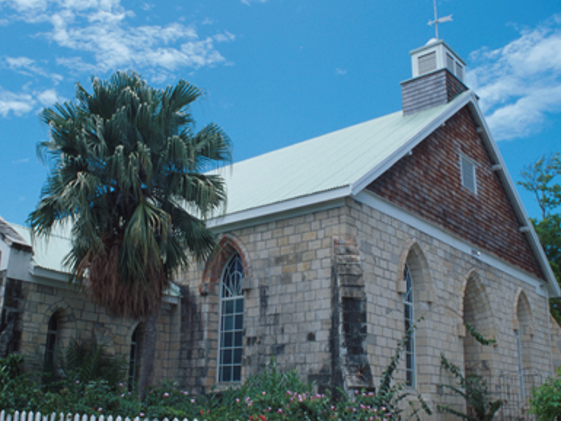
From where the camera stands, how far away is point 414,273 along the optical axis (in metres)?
15.2

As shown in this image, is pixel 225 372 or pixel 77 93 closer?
pixel 77 93

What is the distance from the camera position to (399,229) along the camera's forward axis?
14393 millimetres

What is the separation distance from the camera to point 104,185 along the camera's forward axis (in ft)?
37.6

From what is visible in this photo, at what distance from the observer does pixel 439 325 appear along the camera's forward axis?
1490 centimetres

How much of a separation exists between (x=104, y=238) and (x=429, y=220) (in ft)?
27.2

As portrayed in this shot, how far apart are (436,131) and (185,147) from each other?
26.0ft

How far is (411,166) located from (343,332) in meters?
5.39

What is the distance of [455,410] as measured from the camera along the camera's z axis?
14.7 m

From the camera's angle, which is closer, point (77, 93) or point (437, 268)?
point (77, 93)

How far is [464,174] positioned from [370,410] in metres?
10.9

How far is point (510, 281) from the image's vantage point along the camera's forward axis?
763 inches

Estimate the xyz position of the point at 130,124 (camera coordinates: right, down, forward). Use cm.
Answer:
(-288, -164, 1142)

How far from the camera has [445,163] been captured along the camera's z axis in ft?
55.0

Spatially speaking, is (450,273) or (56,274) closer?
(56,274)

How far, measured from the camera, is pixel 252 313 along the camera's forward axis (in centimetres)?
1374

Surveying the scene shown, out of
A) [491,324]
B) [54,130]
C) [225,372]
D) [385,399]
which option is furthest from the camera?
[491,324]

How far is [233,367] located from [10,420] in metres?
6.03

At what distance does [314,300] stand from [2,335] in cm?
645

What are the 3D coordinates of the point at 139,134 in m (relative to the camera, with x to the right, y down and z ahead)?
(-2.73, -1.46, 11.50)

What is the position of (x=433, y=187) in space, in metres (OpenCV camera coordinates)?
(4.03, -0.61, 15.99)

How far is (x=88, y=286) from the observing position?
11890 mm

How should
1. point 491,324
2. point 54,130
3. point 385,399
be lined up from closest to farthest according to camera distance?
point 385,399 < point 54,130 < point 491,324
